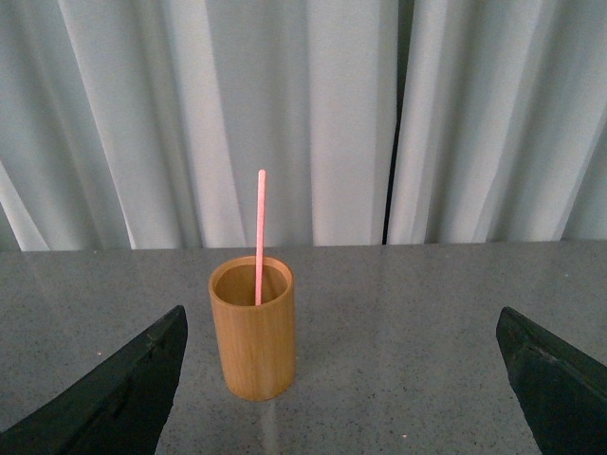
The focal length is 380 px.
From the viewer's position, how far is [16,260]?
2.095 ft

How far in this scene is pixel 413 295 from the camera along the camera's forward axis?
0.545m

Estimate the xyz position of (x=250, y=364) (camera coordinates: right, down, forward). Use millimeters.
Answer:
(-51, 127, 363)

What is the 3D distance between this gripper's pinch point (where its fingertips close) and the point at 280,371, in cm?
31.0

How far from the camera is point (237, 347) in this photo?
355mm

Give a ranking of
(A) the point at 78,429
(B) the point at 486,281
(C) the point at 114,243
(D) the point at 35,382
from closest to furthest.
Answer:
1. (A) the point at 78,429
2. (D) the point at 35,382
3. (B) the point at 486,281
4. (C) the point at 114,243

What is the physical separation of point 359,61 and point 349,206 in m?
0.224

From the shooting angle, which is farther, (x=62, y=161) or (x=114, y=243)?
(x=114, y=243)

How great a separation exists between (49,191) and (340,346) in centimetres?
52.2

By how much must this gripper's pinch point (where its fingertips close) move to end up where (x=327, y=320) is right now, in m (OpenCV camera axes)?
(0.023, 0.095, 0.402)

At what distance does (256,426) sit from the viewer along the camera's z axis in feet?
1.220

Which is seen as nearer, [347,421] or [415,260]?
[347,421]

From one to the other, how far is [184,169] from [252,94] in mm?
183

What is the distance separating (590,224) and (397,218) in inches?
13.79

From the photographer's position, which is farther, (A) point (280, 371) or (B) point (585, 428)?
(A) point (280, 371)

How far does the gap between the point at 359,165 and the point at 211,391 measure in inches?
14.86

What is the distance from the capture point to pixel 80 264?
62.3 cm

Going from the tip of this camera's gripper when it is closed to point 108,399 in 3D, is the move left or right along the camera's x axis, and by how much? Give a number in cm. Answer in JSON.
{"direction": "left", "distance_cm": 4.3}

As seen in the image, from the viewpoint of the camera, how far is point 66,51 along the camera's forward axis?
0.530 m

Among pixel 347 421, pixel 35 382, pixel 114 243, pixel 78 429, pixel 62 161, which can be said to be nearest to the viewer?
pixel 78 429

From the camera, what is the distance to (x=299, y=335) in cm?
48.0

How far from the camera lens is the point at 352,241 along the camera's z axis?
66.4 cm

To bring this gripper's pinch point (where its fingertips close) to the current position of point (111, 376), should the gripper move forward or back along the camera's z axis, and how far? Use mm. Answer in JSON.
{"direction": "back", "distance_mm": 28}

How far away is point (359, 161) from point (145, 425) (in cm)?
53.6

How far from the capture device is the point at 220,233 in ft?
2.156

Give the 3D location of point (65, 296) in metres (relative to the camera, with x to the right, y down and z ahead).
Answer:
(-0.352, 0.094, 0.553)

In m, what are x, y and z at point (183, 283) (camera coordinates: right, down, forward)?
(-0.183, 0.078, 0.573)
